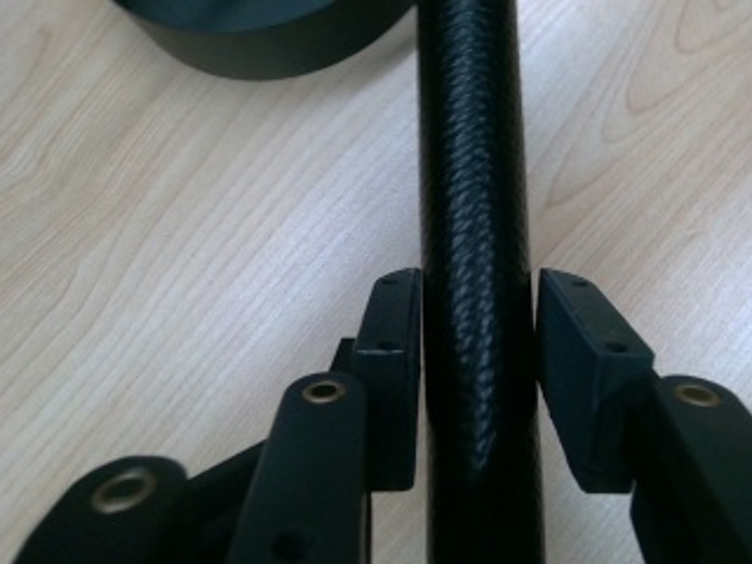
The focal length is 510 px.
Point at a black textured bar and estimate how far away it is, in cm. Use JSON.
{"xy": [487, 527], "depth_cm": 8.6}
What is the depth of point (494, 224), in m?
0.098
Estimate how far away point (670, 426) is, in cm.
6.5
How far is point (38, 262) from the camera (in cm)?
20.7
